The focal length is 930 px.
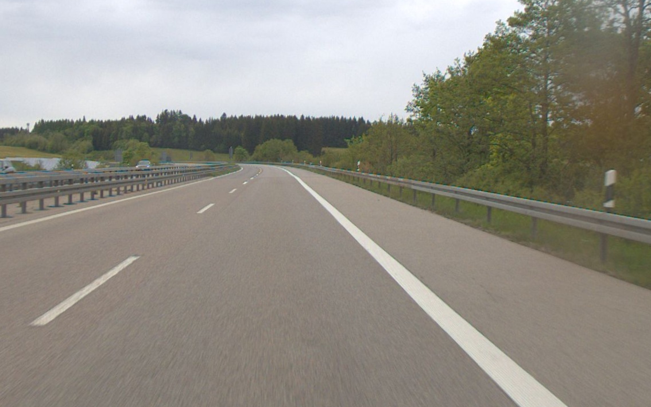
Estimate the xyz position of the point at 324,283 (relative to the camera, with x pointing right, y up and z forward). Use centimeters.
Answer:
(-2, -96, 1174)

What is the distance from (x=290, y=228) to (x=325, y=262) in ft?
21.7

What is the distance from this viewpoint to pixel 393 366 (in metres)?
7.10

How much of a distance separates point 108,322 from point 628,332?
487cm

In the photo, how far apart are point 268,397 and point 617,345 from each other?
3.48 meters

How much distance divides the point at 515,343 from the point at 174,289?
15.0 ft

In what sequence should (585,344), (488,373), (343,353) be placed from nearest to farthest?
1. (488,373)
2. (343,353)
3. (585,344)

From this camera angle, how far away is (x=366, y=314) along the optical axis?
9.49m

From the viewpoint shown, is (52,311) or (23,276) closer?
(52,311)

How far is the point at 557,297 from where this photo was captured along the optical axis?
35.6 feet

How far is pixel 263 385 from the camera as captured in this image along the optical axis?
6.39 m

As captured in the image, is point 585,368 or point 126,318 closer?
point 585,368

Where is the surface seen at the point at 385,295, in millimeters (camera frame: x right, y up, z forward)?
(692, -1007, 10790)

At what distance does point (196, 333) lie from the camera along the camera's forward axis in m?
8.31

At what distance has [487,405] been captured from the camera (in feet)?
19.7

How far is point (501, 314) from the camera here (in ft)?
31.5

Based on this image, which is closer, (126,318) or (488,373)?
(488,373)

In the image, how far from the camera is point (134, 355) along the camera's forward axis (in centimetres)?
731

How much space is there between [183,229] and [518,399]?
1505 cm

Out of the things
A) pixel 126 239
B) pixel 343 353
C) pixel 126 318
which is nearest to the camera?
pixel 343 353

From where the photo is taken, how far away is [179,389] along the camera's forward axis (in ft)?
20.5

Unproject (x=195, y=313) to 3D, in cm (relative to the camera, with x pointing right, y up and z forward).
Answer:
(-131, -105, 935)

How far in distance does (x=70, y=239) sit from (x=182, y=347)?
10735 mm
